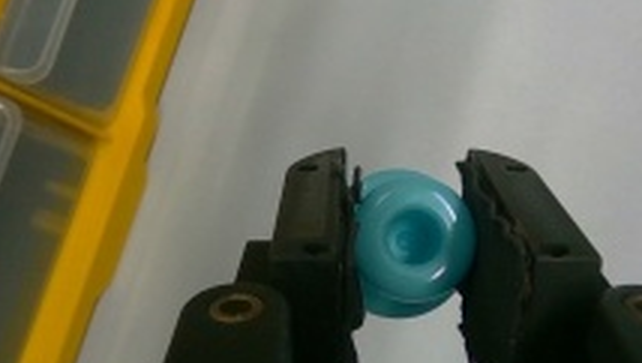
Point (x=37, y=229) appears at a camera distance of 25.0 cm.
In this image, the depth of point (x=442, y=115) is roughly 27.9 cm.
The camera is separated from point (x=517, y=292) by 7.9 cm.
